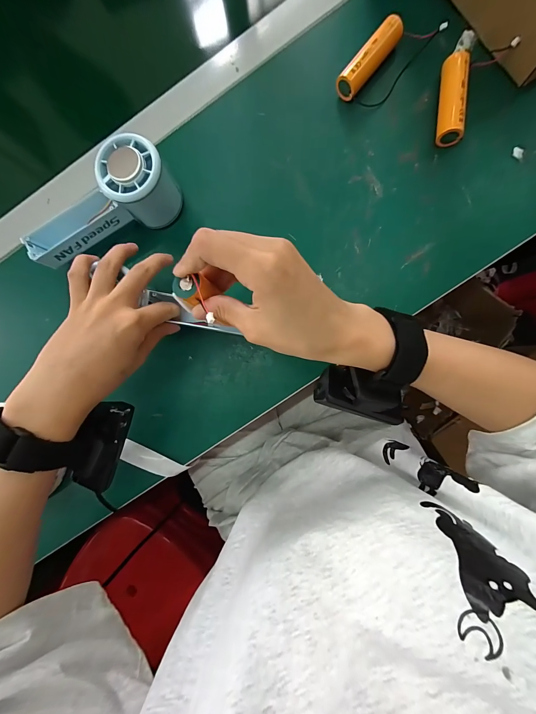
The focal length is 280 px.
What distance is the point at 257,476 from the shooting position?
1.324 ft

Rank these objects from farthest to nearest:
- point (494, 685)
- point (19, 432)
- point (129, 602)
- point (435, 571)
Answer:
1. point (129, 602)
2. point (19, 432)
3. point (435, 571)
4. point (494, 685)

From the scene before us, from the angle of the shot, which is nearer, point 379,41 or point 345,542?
point 345,542

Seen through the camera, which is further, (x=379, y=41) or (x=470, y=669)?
(x=379, y=41)

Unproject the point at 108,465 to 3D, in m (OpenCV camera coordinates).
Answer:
(-0.131, 0.089, 0.229)

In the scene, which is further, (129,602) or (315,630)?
(129,602)

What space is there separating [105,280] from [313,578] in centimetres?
26.3

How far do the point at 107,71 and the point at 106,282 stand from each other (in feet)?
3.34

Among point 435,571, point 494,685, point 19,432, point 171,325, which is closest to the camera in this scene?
point 494,685

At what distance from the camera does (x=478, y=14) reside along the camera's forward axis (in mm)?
257

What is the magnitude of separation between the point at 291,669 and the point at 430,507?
0.13m

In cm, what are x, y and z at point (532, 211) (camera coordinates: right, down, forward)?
(24.8, -13.7, 26.0)

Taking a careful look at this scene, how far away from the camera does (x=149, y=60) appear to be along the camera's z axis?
2.905ft

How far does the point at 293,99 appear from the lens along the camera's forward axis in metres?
0.28

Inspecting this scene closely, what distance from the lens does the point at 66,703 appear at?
0.19m

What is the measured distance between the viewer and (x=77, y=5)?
26.62 inches

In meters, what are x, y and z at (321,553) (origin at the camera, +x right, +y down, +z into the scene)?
(0.038, 0.140, 0.198)

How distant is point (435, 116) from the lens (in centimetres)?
26.7

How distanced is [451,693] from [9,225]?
511 mm

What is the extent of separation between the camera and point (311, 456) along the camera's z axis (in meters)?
0.34

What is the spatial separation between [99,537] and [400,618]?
0.61 m

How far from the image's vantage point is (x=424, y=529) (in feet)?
0.59

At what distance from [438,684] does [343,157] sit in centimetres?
38.0
